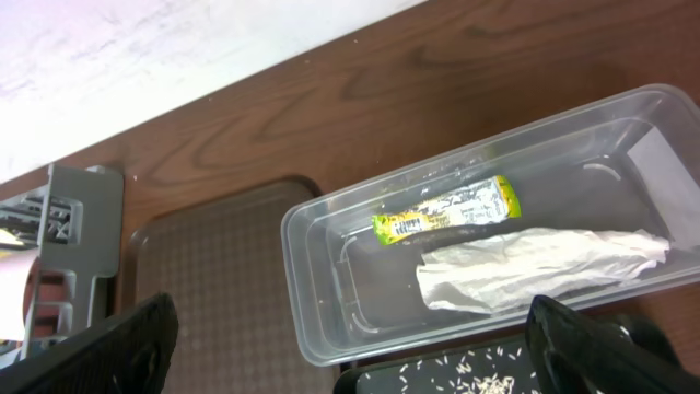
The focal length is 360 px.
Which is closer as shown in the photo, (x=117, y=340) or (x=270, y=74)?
(x=117, y=340)

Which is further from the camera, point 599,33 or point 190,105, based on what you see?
point 190,105

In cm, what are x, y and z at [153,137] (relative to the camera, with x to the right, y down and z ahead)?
(-30.5, -9.1, 55.7)

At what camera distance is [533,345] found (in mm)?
94

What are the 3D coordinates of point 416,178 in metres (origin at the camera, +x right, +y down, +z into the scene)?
(0.062, -0.015, 0.316)

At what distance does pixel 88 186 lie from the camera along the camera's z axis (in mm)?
495

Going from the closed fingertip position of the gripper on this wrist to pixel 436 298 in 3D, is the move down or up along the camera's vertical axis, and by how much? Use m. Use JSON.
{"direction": "down", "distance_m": 0.062}

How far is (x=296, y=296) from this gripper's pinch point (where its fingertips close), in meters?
0.205

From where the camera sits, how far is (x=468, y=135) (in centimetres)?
38.9

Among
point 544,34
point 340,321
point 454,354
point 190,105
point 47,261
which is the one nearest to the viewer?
point 454,354

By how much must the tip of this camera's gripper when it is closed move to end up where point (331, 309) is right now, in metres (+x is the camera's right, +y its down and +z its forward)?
(-0.015, 0.083, 0.273)

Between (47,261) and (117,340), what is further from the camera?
(47,261)

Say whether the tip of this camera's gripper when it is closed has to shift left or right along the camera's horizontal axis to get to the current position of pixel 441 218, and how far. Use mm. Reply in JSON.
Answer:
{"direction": "right", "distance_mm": 90}

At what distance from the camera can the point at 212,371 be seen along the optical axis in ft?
1.345

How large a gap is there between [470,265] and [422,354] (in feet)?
0.328

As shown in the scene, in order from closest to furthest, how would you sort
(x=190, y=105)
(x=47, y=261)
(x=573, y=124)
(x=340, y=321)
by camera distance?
(x=573, y=124)
(x=340, y=321)
(x=47, y=261)
(x=190, y=105)

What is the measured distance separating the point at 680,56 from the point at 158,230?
63.7 centimetres

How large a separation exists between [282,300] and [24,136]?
1.657ft

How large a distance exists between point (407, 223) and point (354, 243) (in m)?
0.074

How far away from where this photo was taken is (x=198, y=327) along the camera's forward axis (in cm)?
43.2

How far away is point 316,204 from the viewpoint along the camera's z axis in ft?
1.023

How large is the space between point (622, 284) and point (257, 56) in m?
0.487

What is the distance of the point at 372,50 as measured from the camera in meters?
0.463

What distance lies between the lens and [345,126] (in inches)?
17.53

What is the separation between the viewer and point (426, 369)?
1.104ft

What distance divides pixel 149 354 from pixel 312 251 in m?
0.252

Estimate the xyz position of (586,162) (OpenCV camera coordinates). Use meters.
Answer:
(0.229, -0.031, 0.336)
